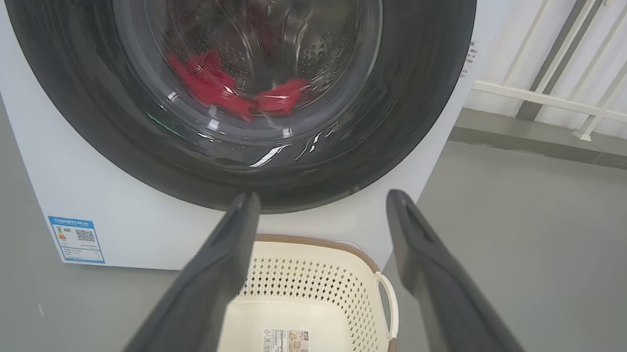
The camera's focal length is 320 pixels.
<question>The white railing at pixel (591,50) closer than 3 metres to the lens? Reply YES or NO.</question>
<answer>YES</answer>
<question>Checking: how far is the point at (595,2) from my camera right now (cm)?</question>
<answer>Roughly 115.8 centimetres.</answer>
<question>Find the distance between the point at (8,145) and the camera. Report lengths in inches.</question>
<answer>The point at (8,145) sits about 26.7 inches away.</answer>
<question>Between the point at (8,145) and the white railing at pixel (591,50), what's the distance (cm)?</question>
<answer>About 199.1 centimetres.</answer>
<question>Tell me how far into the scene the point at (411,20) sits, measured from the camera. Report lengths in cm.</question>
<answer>Estimated at 33.9 centimetres.</answer>
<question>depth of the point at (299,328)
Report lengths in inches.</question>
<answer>That's 21.4 inches.</answer>
